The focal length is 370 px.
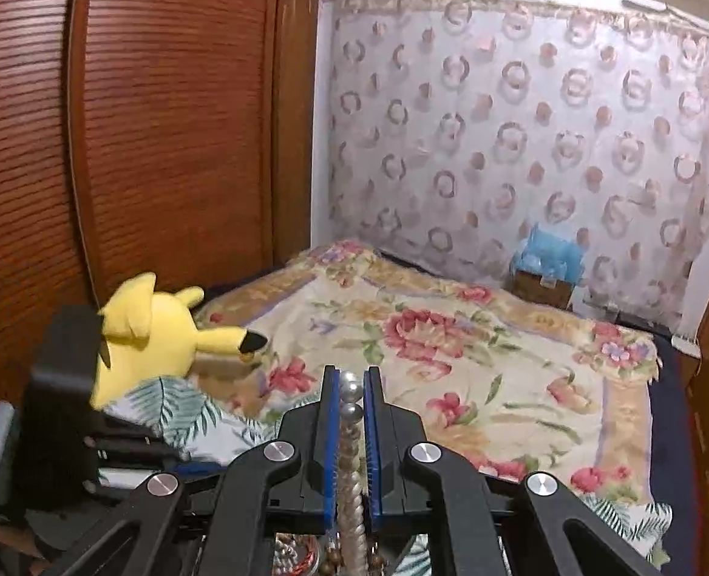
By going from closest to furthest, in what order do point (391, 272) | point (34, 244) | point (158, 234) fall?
1. point (34, 244)
2. point (158, 234)
3. point (391, 272)

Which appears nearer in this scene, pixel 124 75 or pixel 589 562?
pixel 589 562

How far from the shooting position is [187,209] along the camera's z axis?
105.0 cm

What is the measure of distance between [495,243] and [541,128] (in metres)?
0.668

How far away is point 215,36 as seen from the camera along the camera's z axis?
0.903 metres

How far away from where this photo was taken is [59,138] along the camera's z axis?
64.9 centimetres

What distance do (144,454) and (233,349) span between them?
2.029 ft

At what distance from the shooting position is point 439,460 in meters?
0.076

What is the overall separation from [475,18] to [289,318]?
173.0cm

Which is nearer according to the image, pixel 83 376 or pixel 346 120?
pixel 83 376

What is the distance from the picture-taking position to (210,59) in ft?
3.028

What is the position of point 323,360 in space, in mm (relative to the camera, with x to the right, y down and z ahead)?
(-81, 189, 956)

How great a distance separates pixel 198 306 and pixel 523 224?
159.6cm

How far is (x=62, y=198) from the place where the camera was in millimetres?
711

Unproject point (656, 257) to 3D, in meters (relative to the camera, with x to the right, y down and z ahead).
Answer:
(1.499, -0.149, 1.407)

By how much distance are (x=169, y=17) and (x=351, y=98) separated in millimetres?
1415

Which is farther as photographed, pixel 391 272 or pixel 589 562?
pixel 391 272

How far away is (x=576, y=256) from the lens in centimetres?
163.7

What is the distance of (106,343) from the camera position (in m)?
0.643

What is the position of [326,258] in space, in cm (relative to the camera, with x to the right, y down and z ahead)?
(-10.7, -11.3, 144.7)

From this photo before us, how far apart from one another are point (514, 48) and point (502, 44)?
0.065 m

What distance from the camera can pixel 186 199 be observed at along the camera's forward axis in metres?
1.037

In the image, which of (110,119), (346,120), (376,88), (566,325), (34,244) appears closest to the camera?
(34,244)
